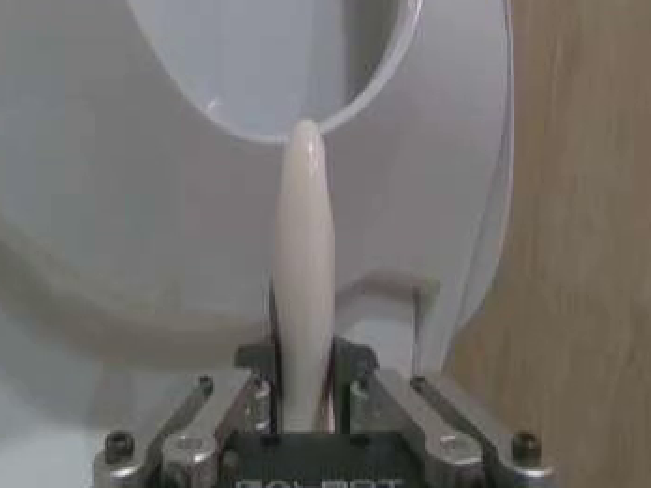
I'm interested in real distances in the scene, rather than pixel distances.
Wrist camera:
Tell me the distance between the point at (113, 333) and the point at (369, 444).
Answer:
6.2 in
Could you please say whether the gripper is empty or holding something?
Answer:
Holding something
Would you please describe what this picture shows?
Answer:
A gripper with metal linkages holds a smooth, off-white tapered object in front of a white toilet, with a wood-look surface on the right.
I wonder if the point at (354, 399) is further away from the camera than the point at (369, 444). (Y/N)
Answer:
Y
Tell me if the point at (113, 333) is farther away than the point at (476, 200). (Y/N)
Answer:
N
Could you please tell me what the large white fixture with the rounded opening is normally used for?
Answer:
It is a toilet, used for disposing of human waste.
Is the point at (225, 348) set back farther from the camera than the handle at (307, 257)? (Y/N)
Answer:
Y
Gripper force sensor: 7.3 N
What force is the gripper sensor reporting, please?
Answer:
7.3 N
